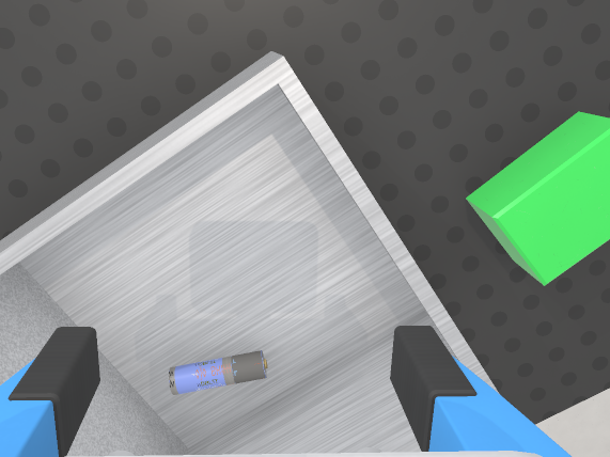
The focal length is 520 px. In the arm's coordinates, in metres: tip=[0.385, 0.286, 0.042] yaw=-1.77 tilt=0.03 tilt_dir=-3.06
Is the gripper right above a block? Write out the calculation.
Block: pixel (552, 199)
Where the gripper would land: (245, 191)
Error right in the picture ≈ 0.136 m
Error up in the picture ≈ 0.005 m
Picture right, in the arm's axes = (cos(yaw), sin(yaw)) = (cos(-1.77), sin(-1.77)) = (-0.198, -0.980)
Picture up, in the arm's axes = (-sin(yaw), cos(yaw)) = (0.980, -0.198)
Move = error right · picture right + error up · picture up = 0.136 · (-0.198, -0.980) + 0.005 · (0.980, -0.198) = (-0.022, -0.134) m
Target = tip + move = (0.385, 0.286) + (-0.022, -0.134) = (0.363, 0.152) m
Length of the move = √((-0.022)² + (-0.134)²) = 0.136 m
Lined up (within 0.02 m)? 0.136 ≥ 0.02, so no
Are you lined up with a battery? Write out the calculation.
Battery: pixel (217, 373)
Where the gripper would land: (245, 191)
Error right in the picture ≈ -0.015 m
Error up in the picture ≈ -0.094 m
Picture right, in the arm's axes = (cos(yaw), sin(yaw)) = (cos(-1.77), sin(-1.77)) = (-0.198, -0.980)
Picture up, in the arm's axes = (-sin(yaw), cos(yaw)) = (0.980, -0.198)
Move = error right · picture right + error up · picture up = -0.015 · (-0.198, -0.980) + (-0.094) · (0.980, -0.198) = (-0.089, 0.033) m
Target = tip + move = (0.385, 0.286) + (-0.089, 0.033) = (0.296, 0.319) m
Length of the move = √((-0.089)² + 0.033²) = 0.095 m
Lined up (within 0.02 m)? 0.095 ≥ 0.02, so no
